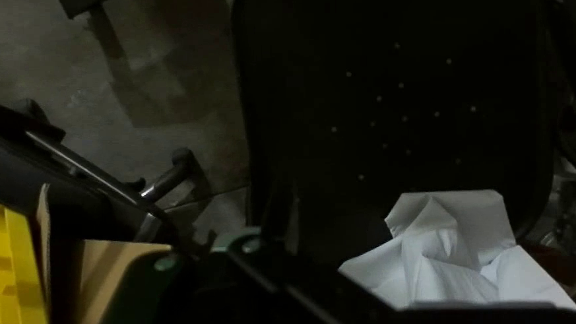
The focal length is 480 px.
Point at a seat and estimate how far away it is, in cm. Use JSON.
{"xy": [392, 53], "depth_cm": 59.6}
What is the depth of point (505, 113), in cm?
62.5
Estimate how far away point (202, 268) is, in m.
0.114
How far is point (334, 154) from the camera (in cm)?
59.7
